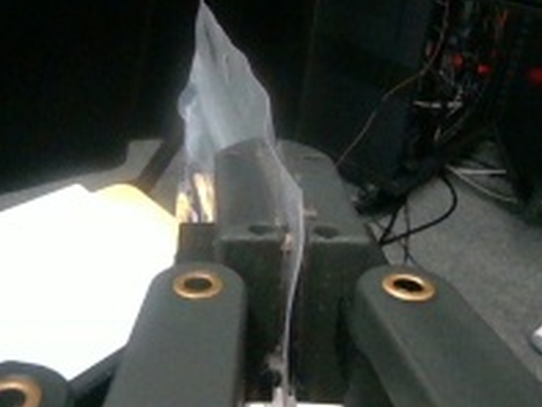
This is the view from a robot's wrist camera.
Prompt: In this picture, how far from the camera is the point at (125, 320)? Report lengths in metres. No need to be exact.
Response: about 0.5 m

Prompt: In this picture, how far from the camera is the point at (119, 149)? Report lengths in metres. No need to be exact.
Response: about 1.6 m

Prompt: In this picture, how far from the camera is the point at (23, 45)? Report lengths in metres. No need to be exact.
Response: about 1.2 m

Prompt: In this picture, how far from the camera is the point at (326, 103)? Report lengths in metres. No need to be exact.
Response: about 1.7 m

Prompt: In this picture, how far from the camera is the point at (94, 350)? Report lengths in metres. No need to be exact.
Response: about 0.5 m

